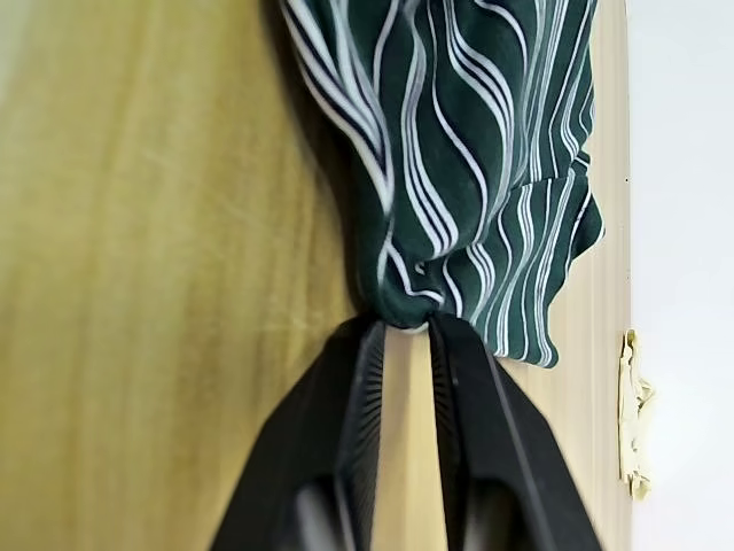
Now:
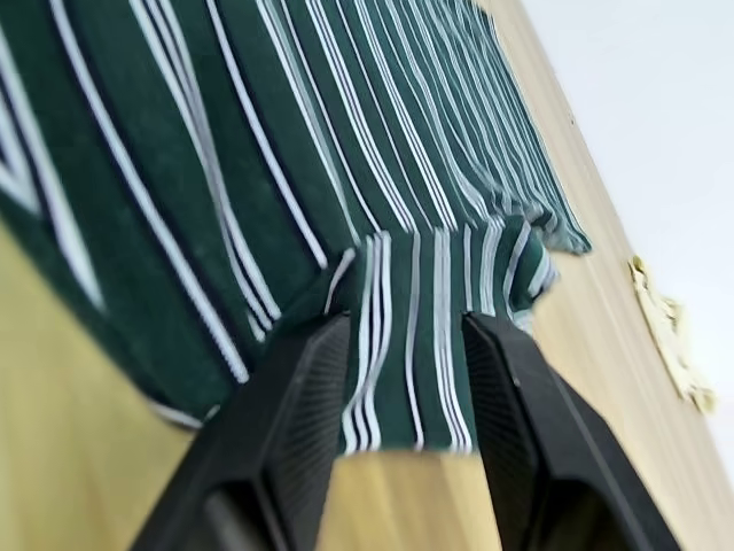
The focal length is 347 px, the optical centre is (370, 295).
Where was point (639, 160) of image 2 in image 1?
[671, 257]
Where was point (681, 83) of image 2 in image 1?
out of view
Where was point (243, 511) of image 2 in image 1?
on the gripper
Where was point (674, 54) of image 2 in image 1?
out of view
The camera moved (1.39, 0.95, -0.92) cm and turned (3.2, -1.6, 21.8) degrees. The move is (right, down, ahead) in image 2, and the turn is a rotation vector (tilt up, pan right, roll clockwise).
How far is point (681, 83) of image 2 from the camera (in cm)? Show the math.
In image 1: out of view, so can't triangulate
Estimated depth ≈ 52.8 cm
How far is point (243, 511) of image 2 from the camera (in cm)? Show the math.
In image 1: it moves with the camera, so can't triangulate
Estimated depth ≈ 5.4 cm
